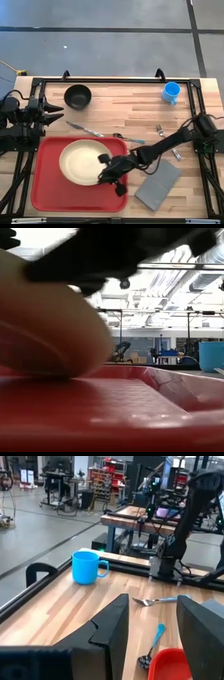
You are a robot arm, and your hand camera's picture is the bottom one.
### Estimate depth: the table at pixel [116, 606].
88 millimetres

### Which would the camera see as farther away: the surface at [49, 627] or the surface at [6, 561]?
the surface at [6, 561]

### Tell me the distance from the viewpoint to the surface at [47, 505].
6151 millimetres

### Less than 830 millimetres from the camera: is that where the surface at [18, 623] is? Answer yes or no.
yes

